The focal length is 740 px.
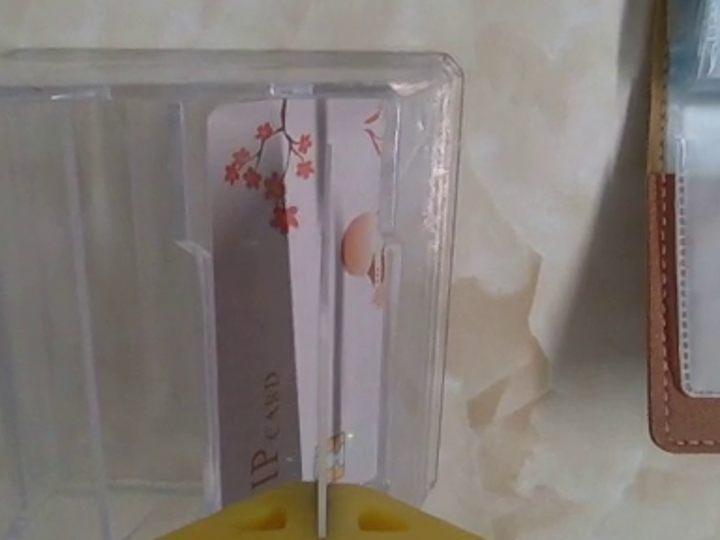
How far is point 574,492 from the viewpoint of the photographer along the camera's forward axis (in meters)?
0.19

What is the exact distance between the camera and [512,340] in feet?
0.58

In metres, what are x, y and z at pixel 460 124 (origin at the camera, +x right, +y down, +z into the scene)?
(0.021, -0.031, 0.159)

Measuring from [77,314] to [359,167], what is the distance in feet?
0.26

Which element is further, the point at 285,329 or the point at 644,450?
the point at 644,450

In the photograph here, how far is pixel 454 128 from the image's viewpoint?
0.520ft

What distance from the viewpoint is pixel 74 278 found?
0.546ft

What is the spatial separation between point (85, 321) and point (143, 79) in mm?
59

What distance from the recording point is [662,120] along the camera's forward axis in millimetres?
156

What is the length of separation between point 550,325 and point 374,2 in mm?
84

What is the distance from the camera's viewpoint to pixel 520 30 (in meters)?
0.15

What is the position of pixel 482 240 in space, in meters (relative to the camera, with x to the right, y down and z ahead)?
(0.028, -0.007, 0.169)

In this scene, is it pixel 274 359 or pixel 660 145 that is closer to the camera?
pixel 274 359

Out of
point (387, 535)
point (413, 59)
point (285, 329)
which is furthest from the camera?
point (413, 59)

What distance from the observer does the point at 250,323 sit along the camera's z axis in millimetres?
127

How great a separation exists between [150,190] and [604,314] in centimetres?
10.8

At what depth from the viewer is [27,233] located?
0.16 m

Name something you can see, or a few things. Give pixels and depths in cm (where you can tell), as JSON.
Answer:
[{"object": "clear ridged plastic rack", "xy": [12, 360]}, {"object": "pale credit card", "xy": [276, 344], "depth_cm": 13.3}]
